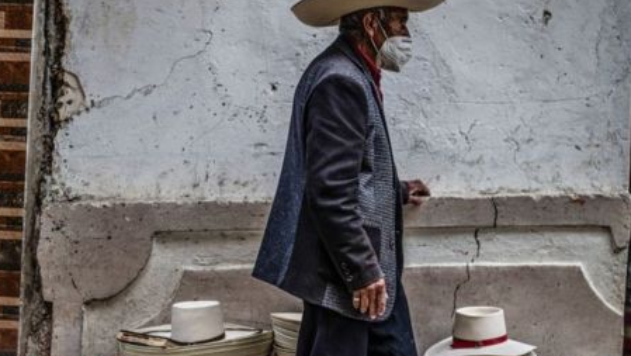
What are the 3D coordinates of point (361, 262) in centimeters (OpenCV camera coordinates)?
(15, 27, 320)

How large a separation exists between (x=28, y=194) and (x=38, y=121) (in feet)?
1.03

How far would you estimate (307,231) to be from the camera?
11.0 ft

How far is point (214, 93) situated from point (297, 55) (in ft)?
1.27

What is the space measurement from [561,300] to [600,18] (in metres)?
1.22

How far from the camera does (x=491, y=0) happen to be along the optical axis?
14.1ft

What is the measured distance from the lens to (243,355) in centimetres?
377

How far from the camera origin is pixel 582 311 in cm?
422

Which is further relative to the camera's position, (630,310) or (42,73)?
(630,310)

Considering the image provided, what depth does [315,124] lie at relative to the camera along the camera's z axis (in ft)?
10.7

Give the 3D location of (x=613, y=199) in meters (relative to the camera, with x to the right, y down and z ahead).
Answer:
(1.27, 0.09, 4.26)

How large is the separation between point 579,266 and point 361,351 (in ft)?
4.36

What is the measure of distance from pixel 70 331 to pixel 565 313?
2.09m

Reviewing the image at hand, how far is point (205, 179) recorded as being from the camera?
14.1 ft

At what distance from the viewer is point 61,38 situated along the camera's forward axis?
4.32 m

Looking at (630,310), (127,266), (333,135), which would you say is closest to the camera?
(333,135)

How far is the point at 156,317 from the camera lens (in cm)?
422

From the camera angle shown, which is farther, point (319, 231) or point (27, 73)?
point (27, 73)

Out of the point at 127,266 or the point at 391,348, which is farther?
the point at 127,266

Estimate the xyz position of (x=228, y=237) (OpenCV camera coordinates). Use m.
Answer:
(-0.37, 0.25, 4.24)

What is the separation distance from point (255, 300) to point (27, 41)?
147 centimetres

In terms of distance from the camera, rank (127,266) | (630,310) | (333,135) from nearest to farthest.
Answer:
1. (333,135)
2. (127,266)
3. (630,310)

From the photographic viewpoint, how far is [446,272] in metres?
4.23
